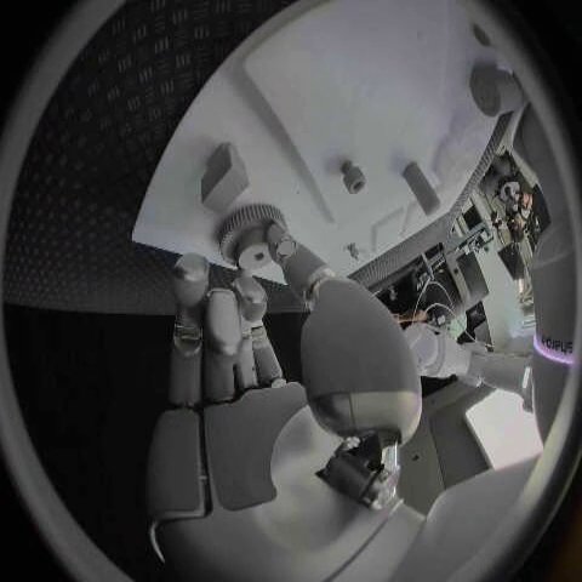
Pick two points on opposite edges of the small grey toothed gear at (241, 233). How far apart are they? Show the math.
True size ≈ 4.9 cm
Edge pixels: (221, 248), (276, 208)
Size in the image = sqrt((276 - 221)^2 + (248 - 208)^2) = 68 px
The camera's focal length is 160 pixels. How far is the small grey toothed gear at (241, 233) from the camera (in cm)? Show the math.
Depth = focal length * true size / size in the image = 160 * 4.9 / 68 = 11.5 cm
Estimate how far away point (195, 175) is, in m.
0.076
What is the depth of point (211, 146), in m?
0.067
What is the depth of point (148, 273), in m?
0.127
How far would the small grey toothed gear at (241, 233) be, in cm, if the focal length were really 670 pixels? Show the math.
Depth = focal length * true size / size in the image = 670 * 4.9 / 68 = 48.3 cm
